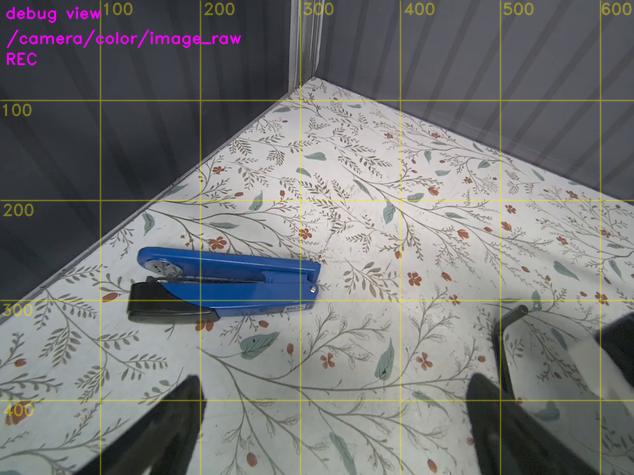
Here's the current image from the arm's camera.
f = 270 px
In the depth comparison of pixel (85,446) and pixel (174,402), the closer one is pixel (174,402).
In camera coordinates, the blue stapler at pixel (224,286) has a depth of 22.5 cm.
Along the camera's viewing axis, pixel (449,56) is 45.0 cm out.
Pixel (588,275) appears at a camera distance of 31.5 cm.
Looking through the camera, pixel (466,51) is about 43.3 cm away.
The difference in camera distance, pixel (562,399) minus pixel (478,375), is 13.8 cm.
